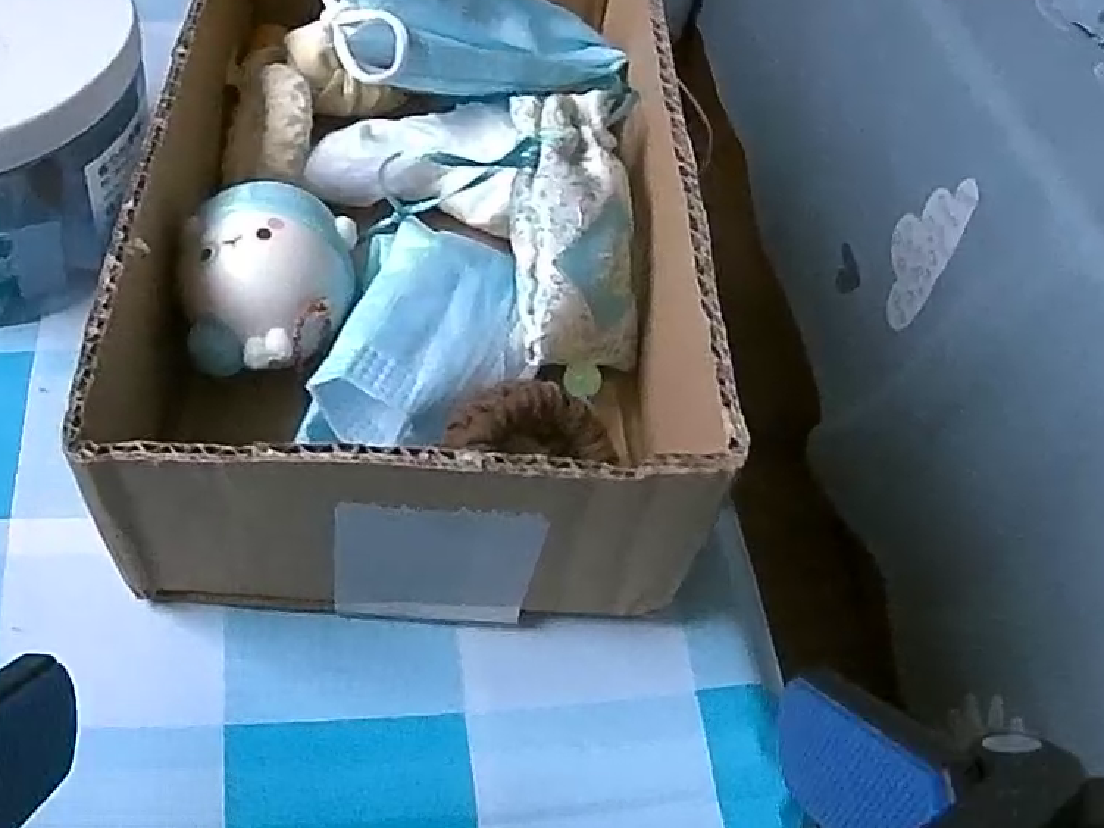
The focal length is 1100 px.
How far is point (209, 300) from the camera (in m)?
0.265
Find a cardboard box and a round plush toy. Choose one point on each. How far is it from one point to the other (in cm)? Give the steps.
Cardboard box: at (425, 543), depth ≈ 23.0 cm
Round plush toy: at (262, 271), depth ≈ 26.3 cm
Offset in the image plane ≈ 7.4 cm
Depth offset = 26.3 − 23.0 = 3.3 cm
Distance = √(offset in the image plane² + depth offset²) = √(7.4² + 3.3²) = 8.1 cm
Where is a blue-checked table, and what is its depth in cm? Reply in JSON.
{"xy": [324, 777], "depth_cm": 23.7}
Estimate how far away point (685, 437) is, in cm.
24.1
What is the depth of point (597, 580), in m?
0.242
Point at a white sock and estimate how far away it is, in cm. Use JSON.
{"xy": [396, 152], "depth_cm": 31.4}
